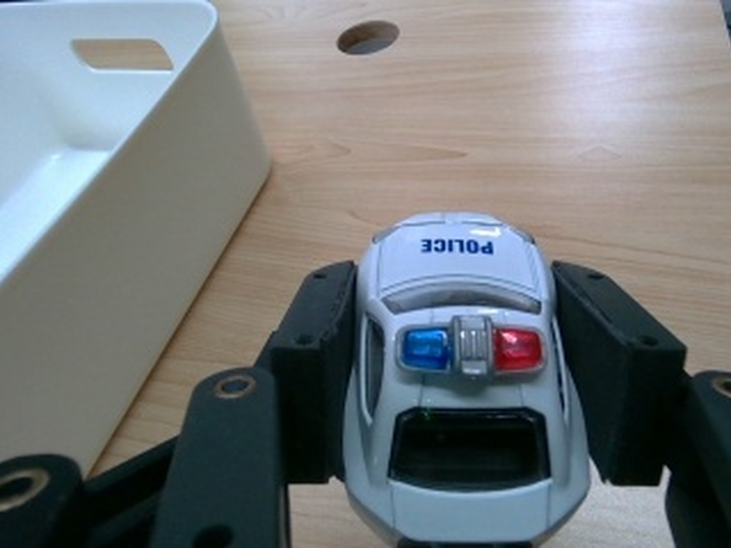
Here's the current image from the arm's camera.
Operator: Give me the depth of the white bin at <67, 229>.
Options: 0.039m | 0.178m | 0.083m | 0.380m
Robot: 0.178m
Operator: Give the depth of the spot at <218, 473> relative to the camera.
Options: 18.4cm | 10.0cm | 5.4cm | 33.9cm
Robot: 5.4cm
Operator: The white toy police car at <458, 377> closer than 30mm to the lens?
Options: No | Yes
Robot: No
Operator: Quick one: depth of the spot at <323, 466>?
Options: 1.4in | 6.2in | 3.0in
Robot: 3.0in
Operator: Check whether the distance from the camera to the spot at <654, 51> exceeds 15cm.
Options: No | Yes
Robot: Yes
